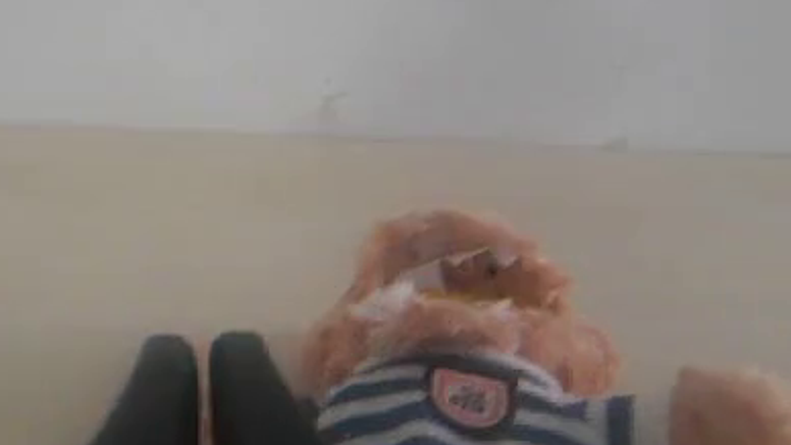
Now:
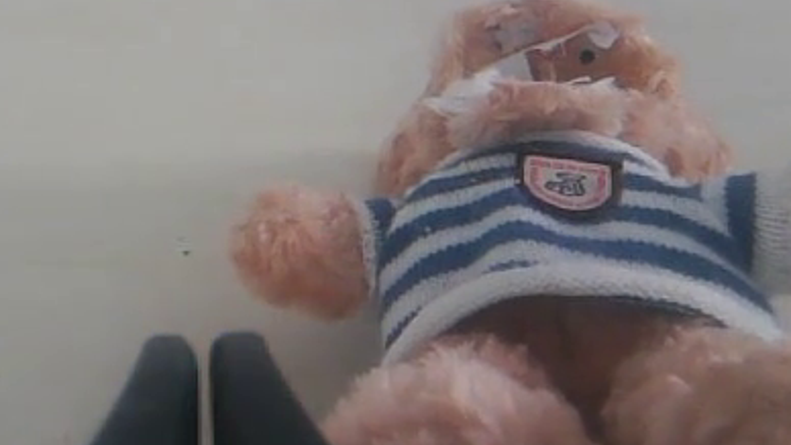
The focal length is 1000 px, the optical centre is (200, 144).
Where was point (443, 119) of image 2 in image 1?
[363, 327]
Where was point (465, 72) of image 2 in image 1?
[385, 279]
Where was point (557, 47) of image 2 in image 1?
[465, 261]
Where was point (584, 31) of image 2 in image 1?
[488, 249]
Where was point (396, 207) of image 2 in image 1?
[320, 408]
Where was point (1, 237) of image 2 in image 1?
out of view
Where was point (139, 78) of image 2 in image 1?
[87, 245]
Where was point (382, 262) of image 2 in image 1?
out of view
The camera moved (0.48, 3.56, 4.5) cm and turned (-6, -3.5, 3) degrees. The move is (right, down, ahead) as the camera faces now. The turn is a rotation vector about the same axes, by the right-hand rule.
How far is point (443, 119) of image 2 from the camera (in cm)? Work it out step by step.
In image 1: (363, 327)
Lens distortion: small
With the camera's turn undone = (363, 327) rotated by (6, 3.5, -3) degrees = (431, 212)
Parallax in y = 212 − 119 = 93 px
Pixels from centre = 212 − 144 = 68 px
Depth = (focal length × move down − pixels from centre × move ahead) / parallax = (1000 × 3.56 − 68 × 4.5) / 93 = (3560 − 306) / 93 = 3254 / 93 = 35.0 cm
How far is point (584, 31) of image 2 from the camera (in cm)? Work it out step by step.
In image 1: (488, 249)
Lens distortion: small
With the camera's turn undone = (488, 249) rotated by (6, 3.5, -3) degrees = (556, 128)
Parallax in y = 128 − 31 = 97 px
Pixels from centre = 128 − 144 = -16 px
Depth = (focal length × move down − pixels from centre × move ahead) / parallax = (1000 × 3.56 − (-16) × 4.5) / 97 = (3560 − (-72)) / 97 = 3632 / 97 = 37.4 cm
